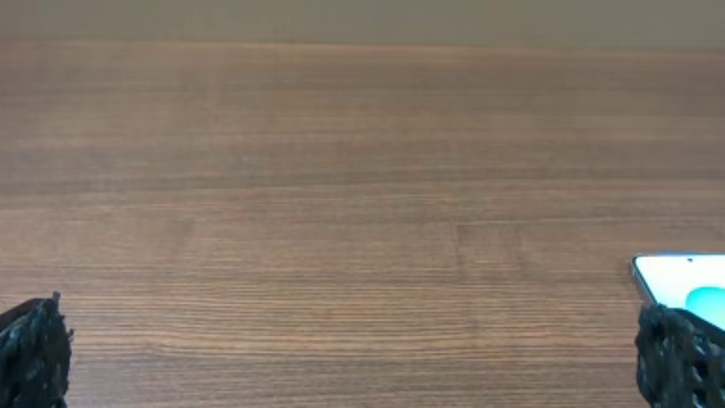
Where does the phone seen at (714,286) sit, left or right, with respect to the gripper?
For the phone seen at (714,286), it's right.
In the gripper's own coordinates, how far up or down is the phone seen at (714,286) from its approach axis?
Move the gripper 16.0 cm down.
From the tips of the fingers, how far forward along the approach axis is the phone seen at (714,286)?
Estimated 19.2 cm.
